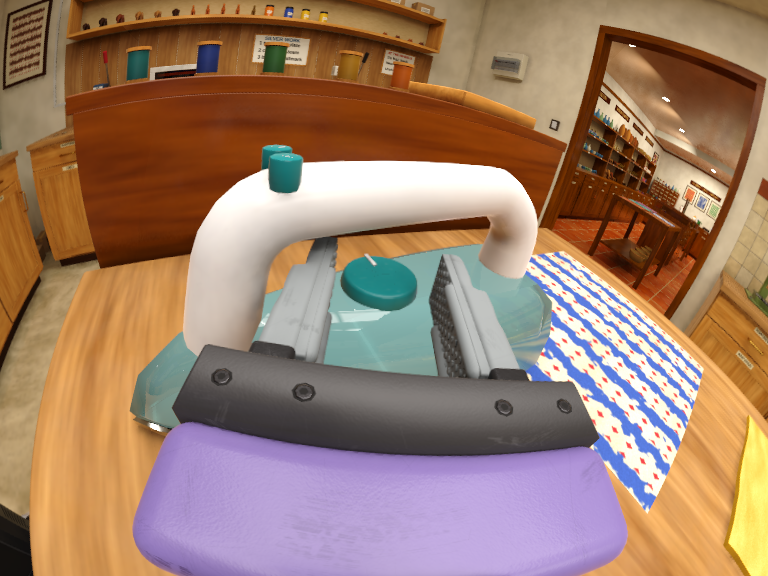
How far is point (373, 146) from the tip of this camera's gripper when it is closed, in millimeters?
254

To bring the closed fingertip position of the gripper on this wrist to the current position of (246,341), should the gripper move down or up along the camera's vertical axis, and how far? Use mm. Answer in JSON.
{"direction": "down", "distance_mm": 32}

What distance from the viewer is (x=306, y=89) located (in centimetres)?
27.4

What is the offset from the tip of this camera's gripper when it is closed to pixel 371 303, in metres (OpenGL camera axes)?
(-0.007, -0.016, 0.001)

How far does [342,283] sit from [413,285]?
3.7cm

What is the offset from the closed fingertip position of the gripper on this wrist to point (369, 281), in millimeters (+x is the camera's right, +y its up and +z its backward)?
(-8, -5, -5)

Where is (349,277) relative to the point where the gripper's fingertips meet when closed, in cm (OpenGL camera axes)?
(-1.8, -0.3, -0.5)

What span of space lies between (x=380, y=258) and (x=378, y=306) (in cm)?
3.8

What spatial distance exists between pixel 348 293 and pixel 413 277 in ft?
0.121

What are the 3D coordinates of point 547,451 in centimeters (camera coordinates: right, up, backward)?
(3.5, -3.5, -5.6)

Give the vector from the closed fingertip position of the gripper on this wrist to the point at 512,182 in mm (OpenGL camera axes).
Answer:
(71, 50, -7)

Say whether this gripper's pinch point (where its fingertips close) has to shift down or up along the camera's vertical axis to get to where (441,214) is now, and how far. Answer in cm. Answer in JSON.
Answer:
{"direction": "up", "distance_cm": 2.6}

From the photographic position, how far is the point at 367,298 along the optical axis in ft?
0.497

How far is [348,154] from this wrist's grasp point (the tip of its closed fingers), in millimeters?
243

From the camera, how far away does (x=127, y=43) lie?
3.908 feet

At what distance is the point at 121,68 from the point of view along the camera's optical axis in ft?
4.201

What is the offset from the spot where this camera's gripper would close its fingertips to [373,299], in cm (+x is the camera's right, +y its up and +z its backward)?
(-0.6, -1.4, 0.2)

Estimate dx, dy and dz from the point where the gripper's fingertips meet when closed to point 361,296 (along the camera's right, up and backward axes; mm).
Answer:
(-12, -13, 1)

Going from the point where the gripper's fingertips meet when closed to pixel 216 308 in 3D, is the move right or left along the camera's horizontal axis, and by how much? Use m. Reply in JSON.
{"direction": "left", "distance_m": 0.065}

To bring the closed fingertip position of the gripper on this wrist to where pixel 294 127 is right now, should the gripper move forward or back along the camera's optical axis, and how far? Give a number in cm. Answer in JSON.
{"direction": "forward", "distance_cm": 14.1}
